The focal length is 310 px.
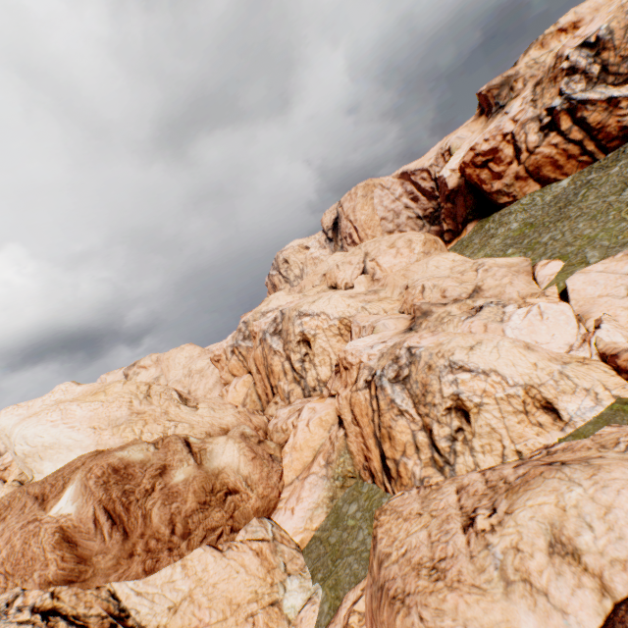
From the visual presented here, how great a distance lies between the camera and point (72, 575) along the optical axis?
16.0m

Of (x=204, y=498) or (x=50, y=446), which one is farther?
(x=50, y=446)

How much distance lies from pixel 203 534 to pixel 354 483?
37.4 ft

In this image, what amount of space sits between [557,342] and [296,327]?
95.9 ft

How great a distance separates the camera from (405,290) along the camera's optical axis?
128ft

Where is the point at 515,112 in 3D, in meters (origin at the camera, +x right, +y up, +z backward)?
(29.20, 29.20, -45.47)

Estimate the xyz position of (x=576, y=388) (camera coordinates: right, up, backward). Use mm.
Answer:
(14485, -4088, -17328)

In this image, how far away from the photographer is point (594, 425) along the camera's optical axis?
52.4 ft

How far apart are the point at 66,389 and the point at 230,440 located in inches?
799

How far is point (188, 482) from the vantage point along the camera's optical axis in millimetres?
22000

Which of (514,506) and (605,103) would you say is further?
(605,103)

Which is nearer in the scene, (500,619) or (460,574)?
(500,619)

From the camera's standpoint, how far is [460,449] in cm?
1845

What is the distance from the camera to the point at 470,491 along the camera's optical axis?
17.9ft

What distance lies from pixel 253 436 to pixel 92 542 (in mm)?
14630

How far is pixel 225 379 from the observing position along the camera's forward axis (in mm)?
63250

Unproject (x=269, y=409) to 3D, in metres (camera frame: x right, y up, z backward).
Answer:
(-6.28, -13.46, -44.19)

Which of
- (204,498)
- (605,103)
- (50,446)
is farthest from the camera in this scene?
(605,103)

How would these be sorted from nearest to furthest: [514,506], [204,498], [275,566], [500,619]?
[500,619] < [514,506] < [275,566] < [204,498]

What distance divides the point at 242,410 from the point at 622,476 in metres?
36.6

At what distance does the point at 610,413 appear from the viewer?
1596 centimetres

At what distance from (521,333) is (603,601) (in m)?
21.8

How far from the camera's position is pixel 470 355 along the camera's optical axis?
63.1ft
